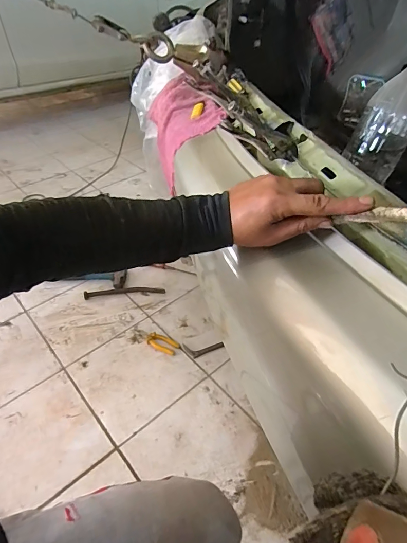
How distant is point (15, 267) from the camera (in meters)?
0.34

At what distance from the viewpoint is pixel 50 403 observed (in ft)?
3.25

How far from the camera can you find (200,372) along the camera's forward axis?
1.05 m

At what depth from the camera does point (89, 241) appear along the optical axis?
385 millimetres

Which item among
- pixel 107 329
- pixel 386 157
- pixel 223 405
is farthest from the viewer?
pixel 107 329

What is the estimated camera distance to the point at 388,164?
2.140 ft

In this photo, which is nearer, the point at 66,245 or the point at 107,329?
the point at 66,245

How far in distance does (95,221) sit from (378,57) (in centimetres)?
140.0

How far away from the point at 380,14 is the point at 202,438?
5.038 ft

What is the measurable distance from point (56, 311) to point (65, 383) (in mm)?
313

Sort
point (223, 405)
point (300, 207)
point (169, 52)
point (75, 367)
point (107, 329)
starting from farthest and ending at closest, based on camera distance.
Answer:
point (107, 329) > point (75, 367) > point (223, 405) > point (169, 52) > point (300, 207)

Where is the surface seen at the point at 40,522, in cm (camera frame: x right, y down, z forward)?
(-21.9, 33.7, 47.4)

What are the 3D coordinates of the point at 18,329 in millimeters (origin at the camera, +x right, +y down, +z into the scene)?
(-637, 199, 1214)

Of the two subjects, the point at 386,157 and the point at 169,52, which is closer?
the point at 386,157

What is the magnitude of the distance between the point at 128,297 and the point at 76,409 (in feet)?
1.43

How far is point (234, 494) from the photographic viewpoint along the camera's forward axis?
80.8 cm

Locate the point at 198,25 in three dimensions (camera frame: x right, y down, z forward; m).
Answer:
(-0.015, -0.755, 1.084)

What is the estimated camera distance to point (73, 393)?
1009 mm

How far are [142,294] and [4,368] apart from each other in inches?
19.33

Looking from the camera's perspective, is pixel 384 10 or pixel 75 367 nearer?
pixel 75 367

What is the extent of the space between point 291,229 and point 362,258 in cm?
8.0

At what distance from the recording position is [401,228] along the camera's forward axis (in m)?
0.39

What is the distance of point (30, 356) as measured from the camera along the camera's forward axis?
1119mm
